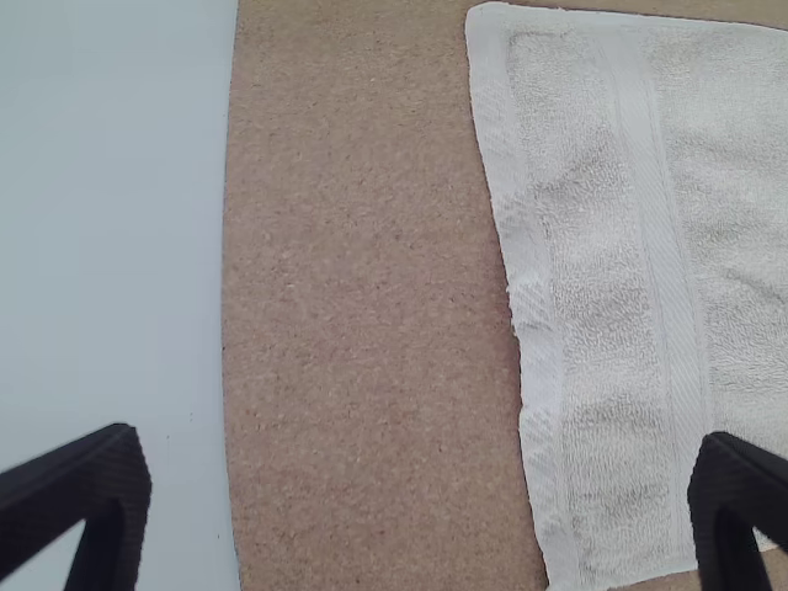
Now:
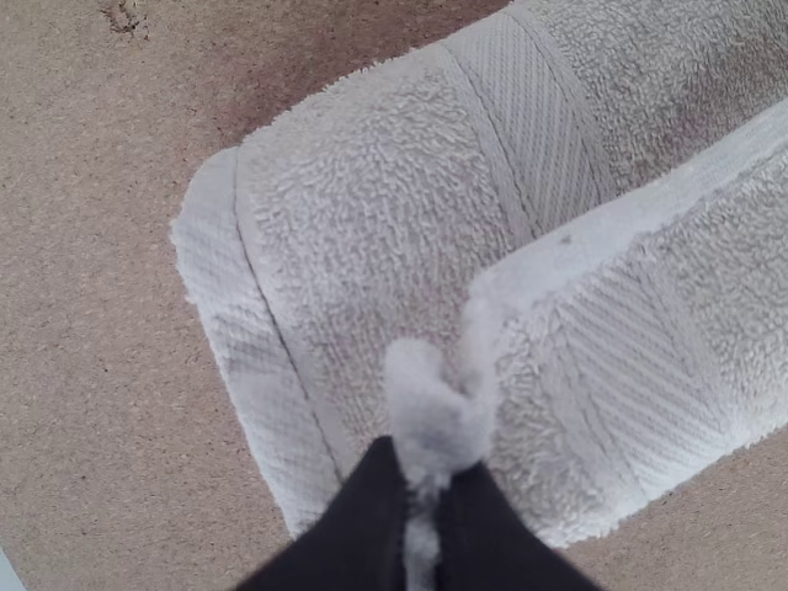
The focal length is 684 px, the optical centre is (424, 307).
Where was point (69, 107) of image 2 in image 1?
[454, 251]
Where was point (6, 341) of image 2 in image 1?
[344, 407]
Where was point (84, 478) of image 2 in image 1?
[382, 529]
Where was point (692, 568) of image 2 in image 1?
out of view
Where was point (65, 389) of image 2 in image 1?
[395, 456]
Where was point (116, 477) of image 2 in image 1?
[415, 531]
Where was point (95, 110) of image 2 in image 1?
[477, 261]
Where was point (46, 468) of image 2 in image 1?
[343, 517]
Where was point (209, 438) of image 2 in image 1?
[508, 510]
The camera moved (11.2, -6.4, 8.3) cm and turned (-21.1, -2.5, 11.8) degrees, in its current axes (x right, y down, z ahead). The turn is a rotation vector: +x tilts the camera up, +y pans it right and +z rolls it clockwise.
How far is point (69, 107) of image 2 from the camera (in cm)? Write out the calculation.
Match in image 1: (454, 251)
Lens distortion: too large to triangulate
Depth ≈ 16.4 cm
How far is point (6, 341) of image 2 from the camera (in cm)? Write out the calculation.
Match in image 1: (344, 407)
Lens distortion: too large to triangulate
Depth ≈ 17.7 cm
